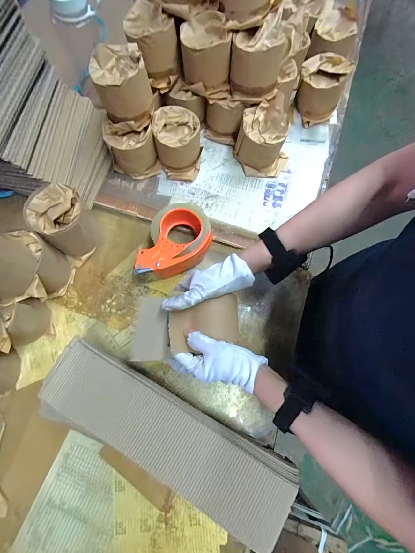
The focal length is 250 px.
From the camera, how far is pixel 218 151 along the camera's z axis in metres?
0.600

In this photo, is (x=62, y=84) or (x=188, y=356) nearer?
(x=188, y=356)

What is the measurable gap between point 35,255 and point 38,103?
28.8 cm

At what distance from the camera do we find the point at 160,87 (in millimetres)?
534

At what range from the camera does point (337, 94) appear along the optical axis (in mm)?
587

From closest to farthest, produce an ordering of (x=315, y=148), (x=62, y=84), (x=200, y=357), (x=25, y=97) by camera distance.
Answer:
(x=200, y=357)
(x=25, y=97)
(x=62, y=84)
(x=315, y=148)

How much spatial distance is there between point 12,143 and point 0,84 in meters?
0.079

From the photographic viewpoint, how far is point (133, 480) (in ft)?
1.341

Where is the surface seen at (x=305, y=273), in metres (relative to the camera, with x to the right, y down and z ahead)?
(0.197, -0.005, 0.514)

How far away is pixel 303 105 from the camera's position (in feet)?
2.050

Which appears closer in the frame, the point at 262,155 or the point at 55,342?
the point at 55,342

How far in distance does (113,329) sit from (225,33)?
0.572 meters

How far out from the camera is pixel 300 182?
586mm

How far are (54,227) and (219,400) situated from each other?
42.0 cm

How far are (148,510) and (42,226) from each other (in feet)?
1.668

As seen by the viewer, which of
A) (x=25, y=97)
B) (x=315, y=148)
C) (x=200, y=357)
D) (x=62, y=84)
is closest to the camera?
(x=200, y=357)

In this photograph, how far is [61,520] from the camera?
1.276ft

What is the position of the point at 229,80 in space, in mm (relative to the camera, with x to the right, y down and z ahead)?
(45, -394, 535)

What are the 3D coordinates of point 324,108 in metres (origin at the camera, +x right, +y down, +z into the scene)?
(0.273, -0.391, 0.618)

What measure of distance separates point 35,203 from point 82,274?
14.7cm

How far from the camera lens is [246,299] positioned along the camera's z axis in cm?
50.1

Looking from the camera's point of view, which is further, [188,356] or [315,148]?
[315,148]

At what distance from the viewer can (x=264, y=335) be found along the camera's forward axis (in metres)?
0.476
